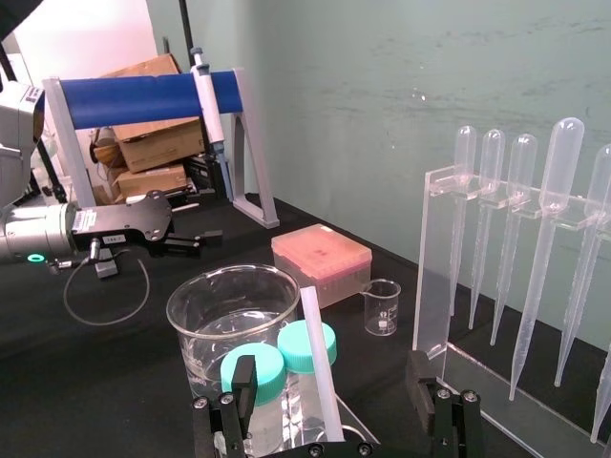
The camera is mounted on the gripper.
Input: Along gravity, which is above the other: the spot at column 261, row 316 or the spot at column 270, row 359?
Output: spot at column 270, row 359
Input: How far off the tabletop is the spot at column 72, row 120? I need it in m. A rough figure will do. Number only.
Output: 0.22
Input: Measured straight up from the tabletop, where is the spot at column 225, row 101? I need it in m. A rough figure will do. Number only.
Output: 0.22
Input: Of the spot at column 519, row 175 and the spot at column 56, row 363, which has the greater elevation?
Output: spot at column 519, row 175
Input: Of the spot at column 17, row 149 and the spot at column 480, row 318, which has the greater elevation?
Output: spot at column 17, row 149
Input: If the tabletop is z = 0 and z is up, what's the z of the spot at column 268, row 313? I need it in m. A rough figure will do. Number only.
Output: 0.09
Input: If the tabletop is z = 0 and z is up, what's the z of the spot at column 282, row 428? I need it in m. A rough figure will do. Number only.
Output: 0.08
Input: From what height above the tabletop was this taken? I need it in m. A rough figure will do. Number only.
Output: 0.27
